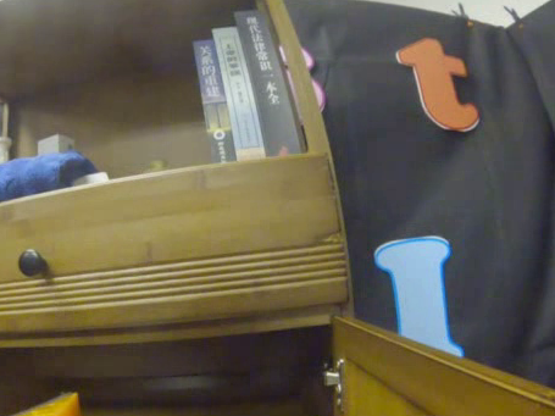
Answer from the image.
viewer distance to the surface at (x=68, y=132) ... 56.4 cm
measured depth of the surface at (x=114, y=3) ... 41.6 cm
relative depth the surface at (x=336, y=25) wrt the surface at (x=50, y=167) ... 44.5 cm
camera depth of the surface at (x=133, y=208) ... 28.3 cm
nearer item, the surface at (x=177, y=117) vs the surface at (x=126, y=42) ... The surface at (x=126, y=42)
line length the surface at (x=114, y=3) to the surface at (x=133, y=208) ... 35.1 cm
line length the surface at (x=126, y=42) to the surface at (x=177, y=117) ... 16.0 cm
